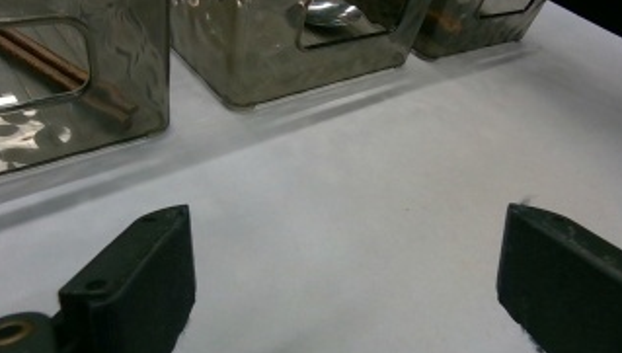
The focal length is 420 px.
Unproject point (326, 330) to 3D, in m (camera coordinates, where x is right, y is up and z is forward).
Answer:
(0.006, -0.055, 0.148)

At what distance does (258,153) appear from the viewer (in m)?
0.21

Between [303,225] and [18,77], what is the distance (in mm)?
157

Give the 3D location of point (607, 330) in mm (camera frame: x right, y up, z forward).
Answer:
(49, -25, 68)

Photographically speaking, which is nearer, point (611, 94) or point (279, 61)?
point (279, 61)

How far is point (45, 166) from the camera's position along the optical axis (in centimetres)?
17.4

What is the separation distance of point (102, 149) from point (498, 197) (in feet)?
0.65

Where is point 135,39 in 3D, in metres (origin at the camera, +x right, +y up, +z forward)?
(-0.067, 0.052, 0.164)

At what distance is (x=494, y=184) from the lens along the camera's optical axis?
0.23m

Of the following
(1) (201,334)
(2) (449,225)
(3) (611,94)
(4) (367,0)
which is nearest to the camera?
(1) (201,334)

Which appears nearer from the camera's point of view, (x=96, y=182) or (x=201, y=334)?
(x=201, y=334)

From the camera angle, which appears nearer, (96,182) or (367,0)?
(96,182)

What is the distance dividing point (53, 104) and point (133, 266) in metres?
0.12

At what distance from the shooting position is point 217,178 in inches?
7.54

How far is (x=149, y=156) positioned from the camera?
19.1 centimetres

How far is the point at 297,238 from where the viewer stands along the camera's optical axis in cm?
17.6

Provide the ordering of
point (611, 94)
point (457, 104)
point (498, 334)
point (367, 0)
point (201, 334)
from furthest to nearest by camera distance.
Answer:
point (611, 94), point (367, 0), point (457, 104), point (498, 334), point (201, 334)

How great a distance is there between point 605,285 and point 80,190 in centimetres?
17.4

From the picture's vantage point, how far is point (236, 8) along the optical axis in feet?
0.63

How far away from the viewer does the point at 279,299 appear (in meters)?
0.15

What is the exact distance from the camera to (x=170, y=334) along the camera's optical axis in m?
0.08

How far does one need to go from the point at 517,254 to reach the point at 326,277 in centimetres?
8.7

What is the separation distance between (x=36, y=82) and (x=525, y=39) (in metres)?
0.41
